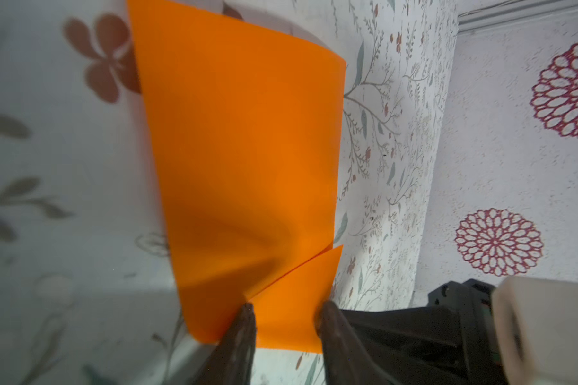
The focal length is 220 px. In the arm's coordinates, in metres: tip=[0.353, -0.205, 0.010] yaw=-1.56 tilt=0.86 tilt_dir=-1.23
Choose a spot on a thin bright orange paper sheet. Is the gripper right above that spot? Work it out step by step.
Thin bright orange paper sheet: pixel (242, 87)
Spot straight below the gripper: (266, 299)
Error right in the picture ≈ -0.010 m
Error up in the picture ≈ 0.087 m
Picture right, in the arm's axes = (cos(yaw), sin(yaw)) = (cos(-1.56), sin(-1.56)) = (0.011, -1.000)
Picture up, in the arm's axes = (-sin(yaw), cos(yaw)) = (1.000, 0.011)
Move = error right · picture right + error up · picture up = -0.010 · (0.011, -1.000) + 0.087 · (1.000, 0.011) = (0.087, 0.011) m
Target = tip + move = (0.353, -0.205) + (0.087, 0.011) = (0.440, -0.194) m
Distance to move = √(0.087² + 0.011²) = 0.088 m
Lined up (within 0.02 m)? 0.088 ≥ 0.02, so no
